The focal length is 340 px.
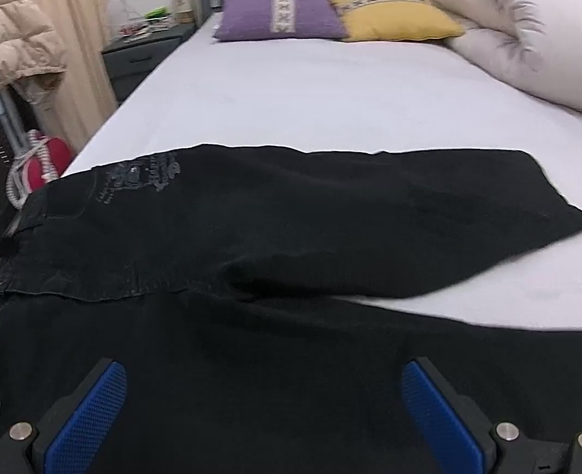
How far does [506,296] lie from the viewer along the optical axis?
0.871ft

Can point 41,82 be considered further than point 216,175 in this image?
Yes

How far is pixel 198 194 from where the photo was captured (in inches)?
13.82

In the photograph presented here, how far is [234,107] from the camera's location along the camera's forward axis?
1.751ft

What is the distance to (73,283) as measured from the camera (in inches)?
10.29

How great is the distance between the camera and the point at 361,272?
10.84 inches

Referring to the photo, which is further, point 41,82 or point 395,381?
point 41,82

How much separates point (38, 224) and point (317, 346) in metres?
0.342

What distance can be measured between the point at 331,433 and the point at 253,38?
1.065 m

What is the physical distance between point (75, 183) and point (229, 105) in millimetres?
286

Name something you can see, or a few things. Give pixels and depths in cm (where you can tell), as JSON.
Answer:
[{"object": "nightstand", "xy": [136, 58], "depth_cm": 139.3}, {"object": "folded duvet", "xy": [535, 36]}, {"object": "white sheet", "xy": [344, 102], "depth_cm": 54.6}]

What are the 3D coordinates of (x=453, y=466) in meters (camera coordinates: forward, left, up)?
(0.067, -0.046, -0.060)

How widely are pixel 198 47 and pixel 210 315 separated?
910 mm

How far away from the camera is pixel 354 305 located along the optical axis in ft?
0.839

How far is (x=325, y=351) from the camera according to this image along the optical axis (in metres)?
0.224

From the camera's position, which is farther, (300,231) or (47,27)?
(47,27)

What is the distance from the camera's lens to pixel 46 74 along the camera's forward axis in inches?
35.00

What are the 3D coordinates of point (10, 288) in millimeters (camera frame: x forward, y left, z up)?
(250, 282, -48)
